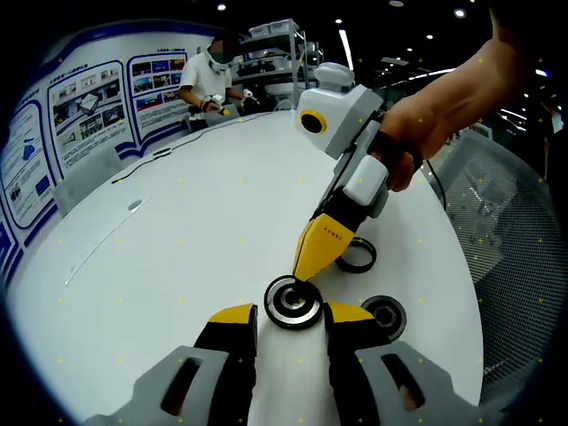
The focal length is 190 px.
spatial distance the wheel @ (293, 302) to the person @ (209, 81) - 1.592 meters
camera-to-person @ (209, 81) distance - 1.081 meters
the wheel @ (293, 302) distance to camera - 0.132 meters
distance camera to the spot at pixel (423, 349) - 0.095 meters
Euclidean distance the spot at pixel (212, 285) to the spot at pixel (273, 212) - 0.130 meters
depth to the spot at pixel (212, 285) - 0.168 meters
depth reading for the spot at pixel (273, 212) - 0.259 meters
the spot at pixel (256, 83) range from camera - 2.450 meters
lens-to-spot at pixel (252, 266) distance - 0.186 meters
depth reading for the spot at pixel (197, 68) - 0.961 meters
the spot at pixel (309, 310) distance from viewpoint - 0.127 meters
